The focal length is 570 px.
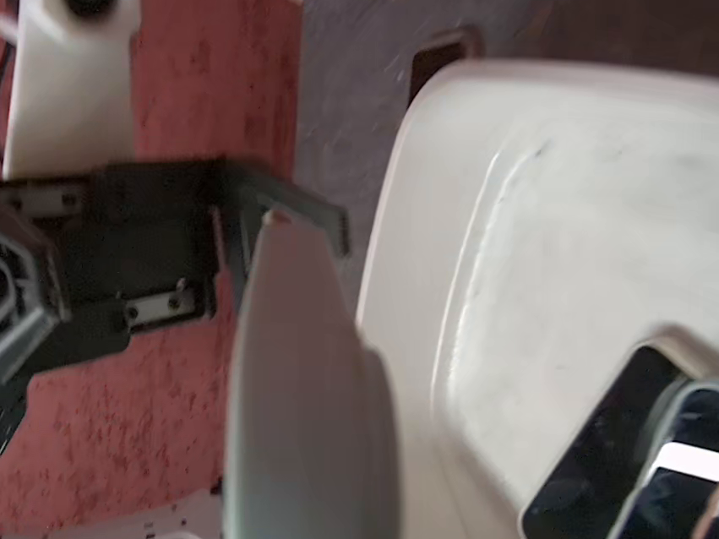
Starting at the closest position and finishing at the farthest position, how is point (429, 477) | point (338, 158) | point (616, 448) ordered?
point (616, 448) → point (429, 477) → point (338, 158)

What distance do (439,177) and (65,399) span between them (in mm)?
599

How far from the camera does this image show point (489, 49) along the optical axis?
0.411 m

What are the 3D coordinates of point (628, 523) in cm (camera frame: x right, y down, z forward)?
(12.5, 11.3, 27.9)

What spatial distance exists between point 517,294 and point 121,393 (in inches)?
23.13

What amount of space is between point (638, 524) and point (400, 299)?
198mm

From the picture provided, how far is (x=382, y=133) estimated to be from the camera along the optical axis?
53.2 cm

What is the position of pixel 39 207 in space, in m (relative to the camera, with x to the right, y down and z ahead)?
(-0.116, -0.021, 0.194)

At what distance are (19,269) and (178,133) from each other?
63.6 cm

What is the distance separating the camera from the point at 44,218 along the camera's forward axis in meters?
0.197

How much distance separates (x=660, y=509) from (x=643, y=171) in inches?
5.97

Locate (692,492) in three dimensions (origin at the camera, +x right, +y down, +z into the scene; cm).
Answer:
(14.0, 9.0, 25.6)

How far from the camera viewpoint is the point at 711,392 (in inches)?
9.78

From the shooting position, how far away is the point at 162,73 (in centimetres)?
70.2

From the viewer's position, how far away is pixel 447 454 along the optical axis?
1.413 feet

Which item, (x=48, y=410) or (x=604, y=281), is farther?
(x=48, y=410)

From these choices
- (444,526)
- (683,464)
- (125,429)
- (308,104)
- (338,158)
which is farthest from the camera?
(125,429)

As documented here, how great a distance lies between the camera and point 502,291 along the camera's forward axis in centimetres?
39.7

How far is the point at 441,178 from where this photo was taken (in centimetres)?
38.9

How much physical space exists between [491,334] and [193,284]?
235mm

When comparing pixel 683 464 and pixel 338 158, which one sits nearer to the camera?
pixel 683 464

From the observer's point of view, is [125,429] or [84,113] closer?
[84,113]

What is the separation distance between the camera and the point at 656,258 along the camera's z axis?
30.2cm
